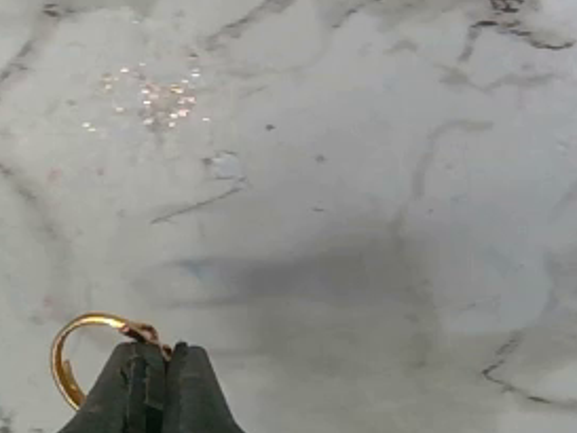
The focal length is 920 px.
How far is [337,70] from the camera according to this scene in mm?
148

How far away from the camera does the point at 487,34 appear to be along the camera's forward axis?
0.14m

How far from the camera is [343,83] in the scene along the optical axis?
148mm

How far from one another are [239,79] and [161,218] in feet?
0.10

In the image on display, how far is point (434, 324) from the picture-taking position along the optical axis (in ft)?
0.54

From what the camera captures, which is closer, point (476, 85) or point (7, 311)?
point (476, 85)

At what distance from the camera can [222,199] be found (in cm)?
16.0

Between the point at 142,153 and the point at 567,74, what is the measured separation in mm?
69

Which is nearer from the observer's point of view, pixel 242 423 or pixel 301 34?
pixel 301 34

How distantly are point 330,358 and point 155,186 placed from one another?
45 mm

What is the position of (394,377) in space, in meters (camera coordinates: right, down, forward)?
(0.019, 0.030, 0.170)

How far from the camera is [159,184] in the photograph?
160 mm

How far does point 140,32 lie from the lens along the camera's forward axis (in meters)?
0.15

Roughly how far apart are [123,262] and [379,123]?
54 mm

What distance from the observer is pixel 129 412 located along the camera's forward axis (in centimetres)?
10.8

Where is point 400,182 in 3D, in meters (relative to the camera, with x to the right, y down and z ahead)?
(0.018, -0.005, 0.154)

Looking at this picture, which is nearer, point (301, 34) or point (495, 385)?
point (301, 34)

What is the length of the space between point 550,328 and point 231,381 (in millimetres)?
59

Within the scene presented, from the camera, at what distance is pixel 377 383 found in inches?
6.76

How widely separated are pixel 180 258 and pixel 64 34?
0.146 feet

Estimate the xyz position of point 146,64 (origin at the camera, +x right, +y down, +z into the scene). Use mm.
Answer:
(-24, -25, 151)
